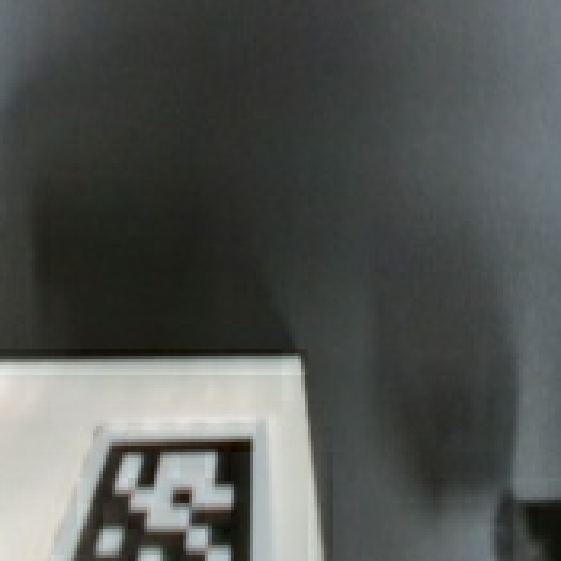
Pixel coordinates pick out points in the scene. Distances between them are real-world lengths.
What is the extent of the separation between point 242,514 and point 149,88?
4.1cm

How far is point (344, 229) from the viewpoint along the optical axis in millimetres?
85

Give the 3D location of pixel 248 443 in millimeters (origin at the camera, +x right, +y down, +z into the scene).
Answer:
(-5, 14, 75)

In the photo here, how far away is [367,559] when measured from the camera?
95 mm

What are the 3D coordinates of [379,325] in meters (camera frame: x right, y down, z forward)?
(0.017, 0.004, 0.088)

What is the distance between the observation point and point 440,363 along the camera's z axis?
89 mm

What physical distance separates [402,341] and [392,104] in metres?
0.023

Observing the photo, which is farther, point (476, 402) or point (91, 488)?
point (476, 402)

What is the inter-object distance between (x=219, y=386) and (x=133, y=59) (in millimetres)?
33

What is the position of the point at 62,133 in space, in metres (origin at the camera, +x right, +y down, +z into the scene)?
(-0.035, -0.013, 0.081)

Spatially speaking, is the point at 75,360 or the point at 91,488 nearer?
the point at 91,488

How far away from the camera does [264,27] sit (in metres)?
0.079

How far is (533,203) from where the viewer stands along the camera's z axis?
0.085 m

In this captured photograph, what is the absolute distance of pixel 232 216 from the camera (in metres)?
0.084

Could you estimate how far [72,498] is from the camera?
0.065 meters

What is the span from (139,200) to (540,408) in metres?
0.072

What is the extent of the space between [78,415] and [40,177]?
0.91 inches

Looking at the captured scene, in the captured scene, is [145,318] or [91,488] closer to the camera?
[91,488]

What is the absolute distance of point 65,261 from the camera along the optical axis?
84 millimetres

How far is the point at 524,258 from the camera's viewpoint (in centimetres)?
8.7

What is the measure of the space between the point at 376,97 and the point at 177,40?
3.2 centimetres
